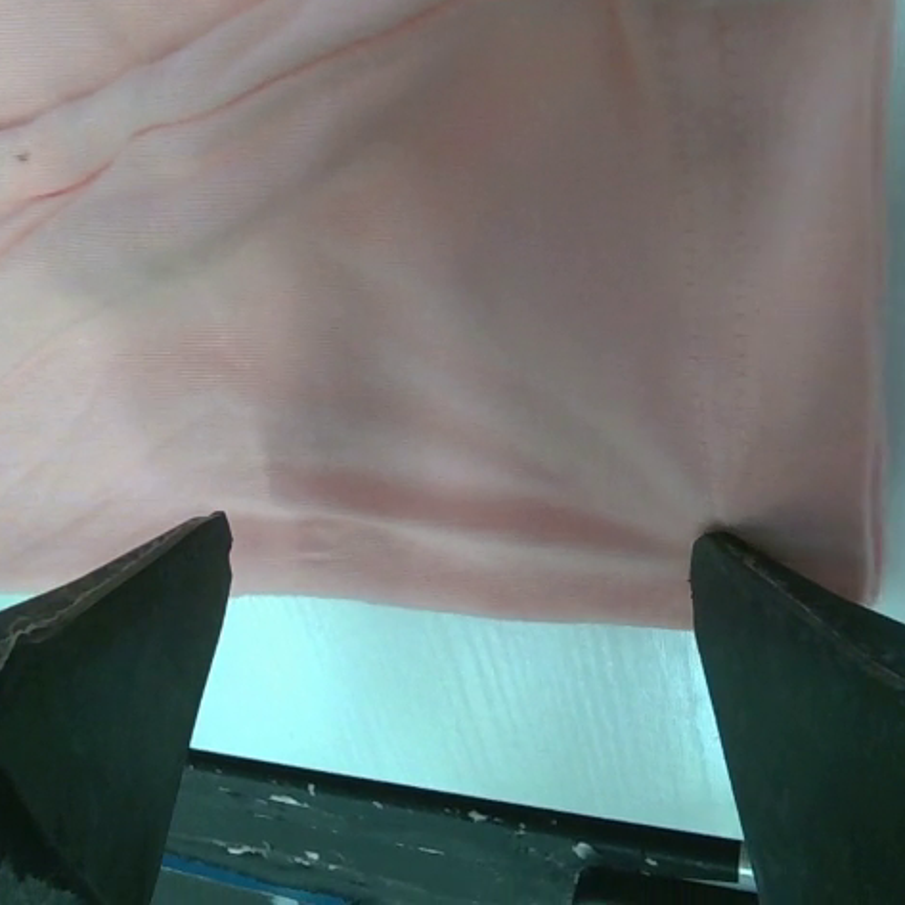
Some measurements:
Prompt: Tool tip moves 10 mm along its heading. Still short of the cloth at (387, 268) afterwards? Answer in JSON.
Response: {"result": true}

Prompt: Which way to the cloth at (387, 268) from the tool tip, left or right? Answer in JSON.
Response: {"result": "left"}

